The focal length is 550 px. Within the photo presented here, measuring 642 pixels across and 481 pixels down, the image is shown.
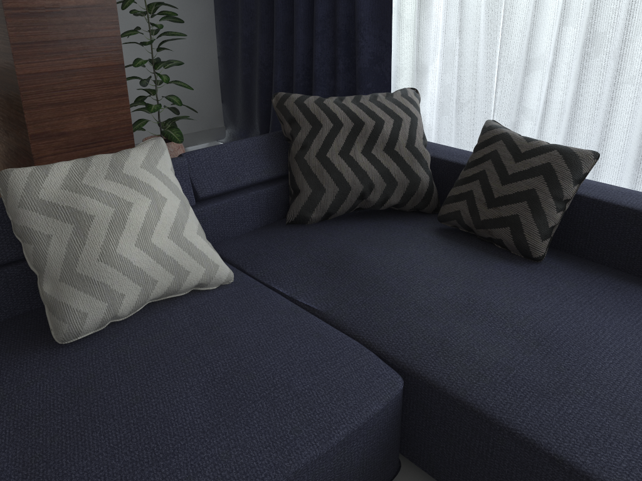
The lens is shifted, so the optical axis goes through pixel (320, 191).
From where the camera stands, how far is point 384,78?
2981 millimetres

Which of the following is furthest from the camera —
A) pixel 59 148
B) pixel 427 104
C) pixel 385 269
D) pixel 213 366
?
pixel 427 104

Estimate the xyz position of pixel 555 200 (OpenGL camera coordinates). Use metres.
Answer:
(0.71, -0.03, -1.68)

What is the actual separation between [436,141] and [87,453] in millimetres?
2236

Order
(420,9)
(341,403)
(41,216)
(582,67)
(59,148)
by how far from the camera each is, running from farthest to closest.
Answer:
(420,9), (59,148), (582,67), (41,216), (341,403)

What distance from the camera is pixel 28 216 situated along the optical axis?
1344 mm

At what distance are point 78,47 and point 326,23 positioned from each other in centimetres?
137

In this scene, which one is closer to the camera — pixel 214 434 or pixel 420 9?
pixel 214 434

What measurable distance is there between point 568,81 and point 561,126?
198 mm

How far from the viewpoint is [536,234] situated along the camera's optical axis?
1668 mm

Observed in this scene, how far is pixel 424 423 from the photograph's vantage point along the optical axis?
1.28 metres

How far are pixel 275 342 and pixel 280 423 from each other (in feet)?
0.83

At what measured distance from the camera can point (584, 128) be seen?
91.5 inches

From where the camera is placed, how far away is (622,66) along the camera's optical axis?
2141 mm

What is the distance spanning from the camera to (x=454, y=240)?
1.84m

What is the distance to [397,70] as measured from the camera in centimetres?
296

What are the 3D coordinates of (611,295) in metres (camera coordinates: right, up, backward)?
(0.80, -0.29, -1.52)

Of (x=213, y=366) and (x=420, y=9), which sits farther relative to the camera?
(x=420, y=9)

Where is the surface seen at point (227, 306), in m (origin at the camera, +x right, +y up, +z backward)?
(-0.25, -0.31, -1.48)

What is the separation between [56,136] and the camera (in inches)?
94.5

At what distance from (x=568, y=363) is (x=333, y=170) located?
98 cm

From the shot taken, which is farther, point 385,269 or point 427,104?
point 427,104

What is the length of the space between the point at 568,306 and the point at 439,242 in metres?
0.47
